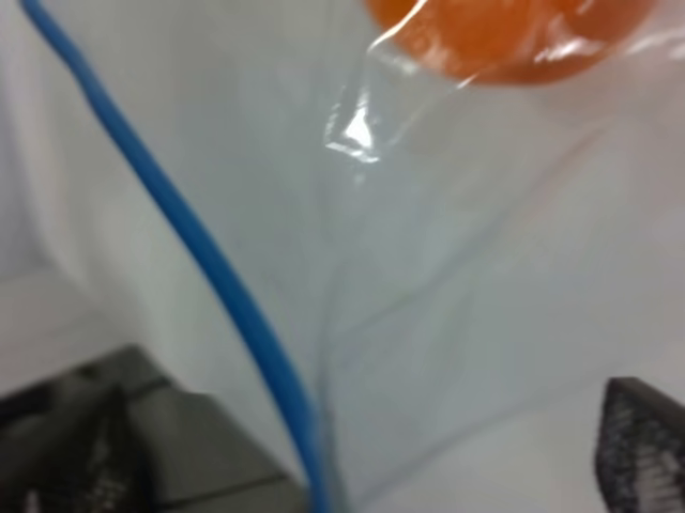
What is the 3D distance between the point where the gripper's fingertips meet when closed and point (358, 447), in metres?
0.237

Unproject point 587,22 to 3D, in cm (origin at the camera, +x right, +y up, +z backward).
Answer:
(6.8, 6.6, -18.6)

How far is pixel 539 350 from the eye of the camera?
238mm

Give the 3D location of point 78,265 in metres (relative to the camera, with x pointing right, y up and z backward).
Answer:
(-0.231, -0.007, -0.569)

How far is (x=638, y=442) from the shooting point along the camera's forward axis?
105mm

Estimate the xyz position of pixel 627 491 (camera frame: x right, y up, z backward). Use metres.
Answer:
(0.047, -0.039, -0.109)

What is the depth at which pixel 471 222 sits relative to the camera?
24.1cm

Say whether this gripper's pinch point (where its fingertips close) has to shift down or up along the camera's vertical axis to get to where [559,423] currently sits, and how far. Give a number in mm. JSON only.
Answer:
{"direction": "down", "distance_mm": 32}

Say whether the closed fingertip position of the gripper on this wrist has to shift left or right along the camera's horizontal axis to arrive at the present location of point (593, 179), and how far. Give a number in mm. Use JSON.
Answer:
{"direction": "right", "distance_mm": 74}

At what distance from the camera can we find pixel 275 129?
303 mm

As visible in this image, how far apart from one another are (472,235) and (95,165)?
0.320 m

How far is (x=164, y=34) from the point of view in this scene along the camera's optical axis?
343 millimetres

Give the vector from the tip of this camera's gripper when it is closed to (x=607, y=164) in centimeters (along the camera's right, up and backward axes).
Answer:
(7.6, 5.8, -7.6)

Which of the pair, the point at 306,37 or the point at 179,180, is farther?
the point at 179,180

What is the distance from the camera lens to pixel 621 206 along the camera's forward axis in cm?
19.8

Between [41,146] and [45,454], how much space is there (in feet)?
1.636

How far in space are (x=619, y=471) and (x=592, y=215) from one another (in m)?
0.111

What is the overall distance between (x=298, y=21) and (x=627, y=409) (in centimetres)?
21.1

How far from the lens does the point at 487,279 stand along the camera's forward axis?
0.803 feet

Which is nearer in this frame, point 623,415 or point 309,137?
point 623,415

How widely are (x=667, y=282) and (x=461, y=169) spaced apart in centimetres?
7.7

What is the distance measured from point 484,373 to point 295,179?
123mm

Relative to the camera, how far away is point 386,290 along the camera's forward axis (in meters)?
0.287

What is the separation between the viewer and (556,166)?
0.684 ft

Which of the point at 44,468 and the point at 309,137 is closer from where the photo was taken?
the point at 44,468

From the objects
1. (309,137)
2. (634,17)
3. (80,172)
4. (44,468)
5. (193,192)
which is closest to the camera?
(44,468)

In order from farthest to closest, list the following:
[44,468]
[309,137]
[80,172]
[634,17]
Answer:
[80,172] → [309,137] → [634,17] → [44,468]
